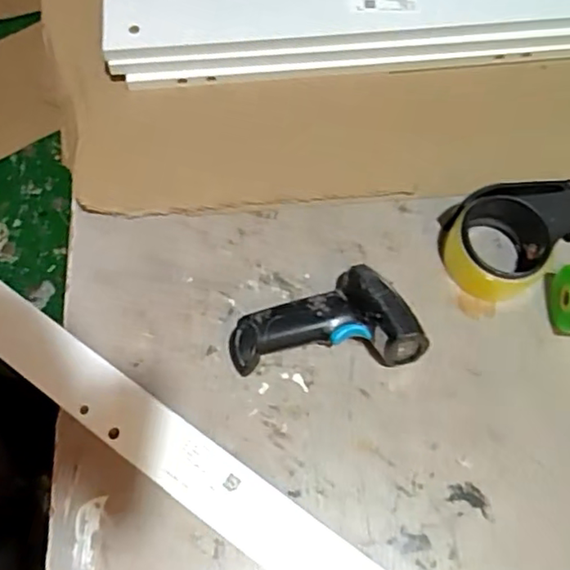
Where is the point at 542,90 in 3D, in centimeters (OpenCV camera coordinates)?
(27.7, -21.1, 65.6)

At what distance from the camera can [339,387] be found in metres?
0.54

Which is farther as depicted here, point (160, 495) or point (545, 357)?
point (545, 357)

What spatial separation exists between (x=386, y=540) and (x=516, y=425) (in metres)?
0.14

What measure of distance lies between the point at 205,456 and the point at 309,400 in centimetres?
9.7

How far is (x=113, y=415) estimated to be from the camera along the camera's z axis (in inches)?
19.70

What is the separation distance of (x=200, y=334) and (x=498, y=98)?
0.40m

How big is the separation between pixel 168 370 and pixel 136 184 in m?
0.18

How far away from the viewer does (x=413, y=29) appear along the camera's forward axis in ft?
2.00

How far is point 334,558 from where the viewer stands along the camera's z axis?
0.49 metres

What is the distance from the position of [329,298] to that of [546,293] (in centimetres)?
20.5

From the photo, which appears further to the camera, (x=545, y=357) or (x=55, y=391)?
(x=545, y=357)

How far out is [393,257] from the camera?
582 mm

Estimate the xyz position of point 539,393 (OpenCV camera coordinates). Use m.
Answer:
(0.214, 0.088, 0.548)

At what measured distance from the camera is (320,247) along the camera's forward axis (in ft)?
1.90

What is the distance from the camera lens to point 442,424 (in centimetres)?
53.5

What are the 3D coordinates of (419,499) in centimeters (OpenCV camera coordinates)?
(10.4, 16.4, 51.5)

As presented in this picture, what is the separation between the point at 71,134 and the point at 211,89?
0.15m

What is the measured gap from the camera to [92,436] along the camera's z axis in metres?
0.50

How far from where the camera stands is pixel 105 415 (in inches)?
19.74
